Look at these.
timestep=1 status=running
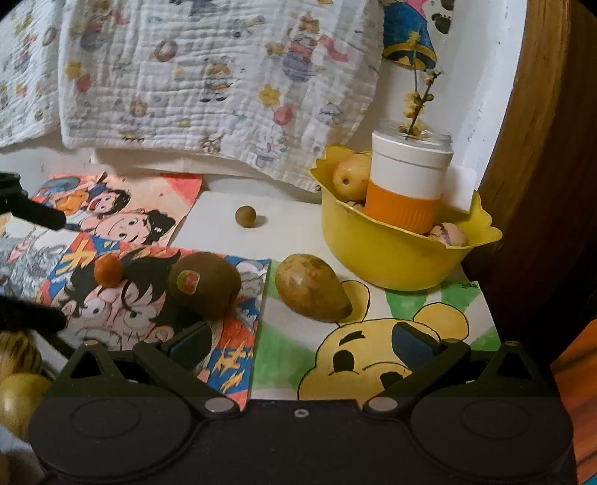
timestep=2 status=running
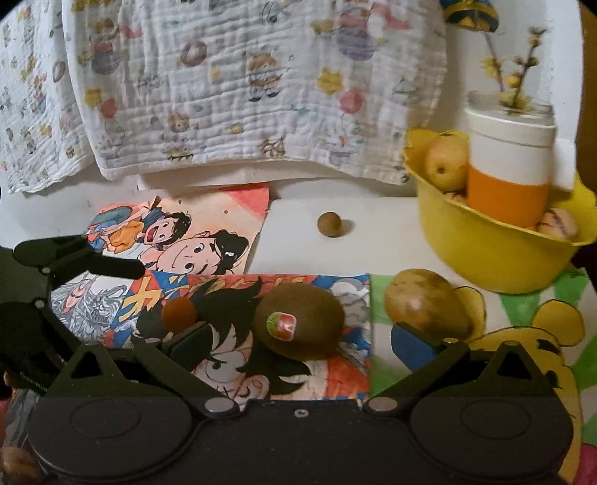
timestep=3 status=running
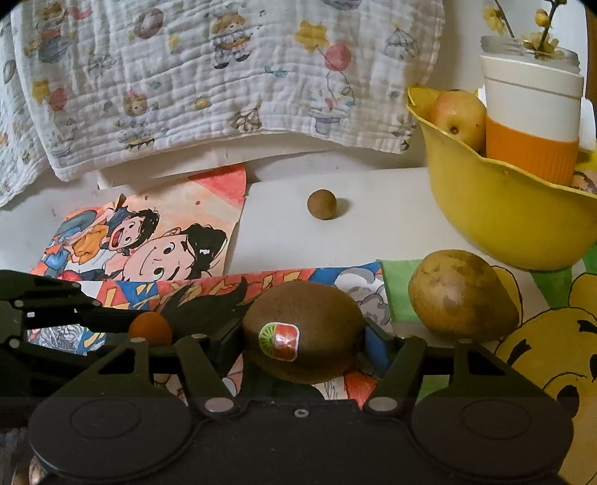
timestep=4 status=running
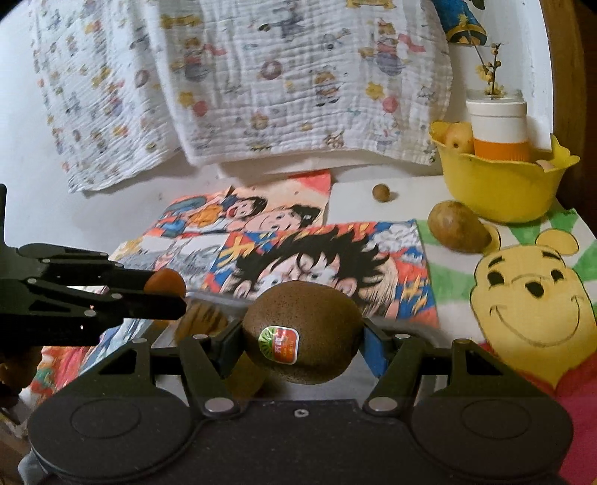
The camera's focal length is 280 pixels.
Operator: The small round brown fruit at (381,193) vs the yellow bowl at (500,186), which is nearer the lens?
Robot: the yellow bowl
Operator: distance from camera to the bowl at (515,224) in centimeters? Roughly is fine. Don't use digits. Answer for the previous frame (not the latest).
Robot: fourteen centimetres
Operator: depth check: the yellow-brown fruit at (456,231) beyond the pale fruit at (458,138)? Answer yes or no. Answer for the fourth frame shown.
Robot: no
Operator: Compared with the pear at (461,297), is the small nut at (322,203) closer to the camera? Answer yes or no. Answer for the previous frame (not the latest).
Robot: no
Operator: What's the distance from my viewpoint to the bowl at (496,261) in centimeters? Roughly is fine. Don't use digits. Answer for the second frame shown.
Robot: eighteen centimetres
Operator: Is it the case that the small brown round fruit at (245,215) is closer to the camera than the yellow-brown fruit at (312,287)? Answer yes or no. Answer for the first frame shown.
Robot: no
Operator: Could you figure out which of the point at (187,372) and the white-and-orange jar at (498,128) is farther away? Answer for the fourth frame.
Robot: the white-and-orange jar at (498,128)
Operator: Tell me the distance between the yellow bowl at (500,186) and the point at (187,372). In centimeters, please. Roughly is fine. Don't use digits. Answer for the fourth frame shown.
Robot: thirty-three centimetres
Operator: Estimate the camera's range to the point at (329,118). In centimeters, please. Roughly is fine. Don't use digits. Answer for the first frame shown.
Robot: thirty-one centimetres
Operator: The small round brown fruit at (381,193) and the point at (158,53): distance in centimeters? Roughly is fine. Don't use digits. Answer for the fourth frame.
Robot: forty-four centimetres
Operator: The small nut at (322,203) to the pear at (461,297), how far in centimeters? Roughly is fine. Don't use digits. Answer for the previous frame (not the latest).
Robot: fifteen centimetres
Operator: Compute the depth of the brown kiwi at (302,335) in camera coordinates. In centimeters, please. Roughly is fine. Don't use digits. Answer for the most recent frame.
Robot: twelve centimetres
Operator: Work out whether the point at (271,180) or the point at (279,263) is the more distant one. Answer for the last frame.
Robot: the point at (271,180)
